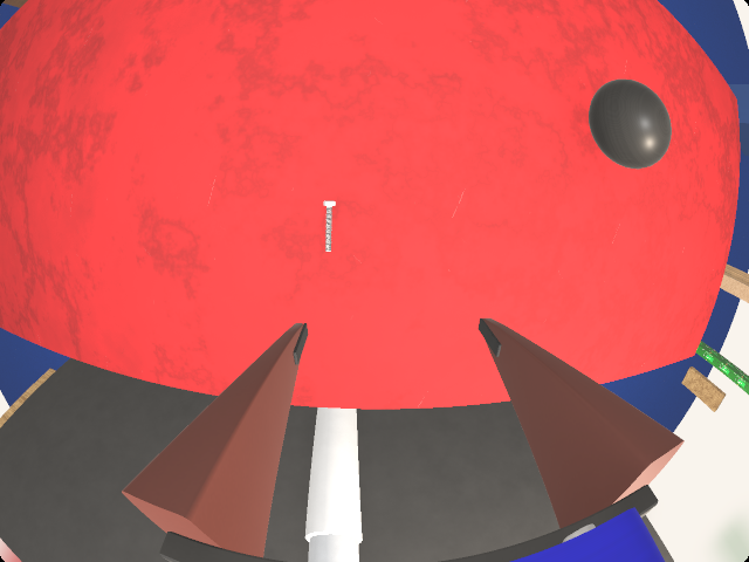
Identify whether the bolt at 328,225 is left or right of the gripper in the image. left
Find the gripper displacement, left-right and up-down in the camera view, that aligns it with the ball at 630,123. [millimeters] 156 millimeters right / 111 millimeters up
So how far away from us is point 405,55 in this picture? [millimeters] 145 millimeters
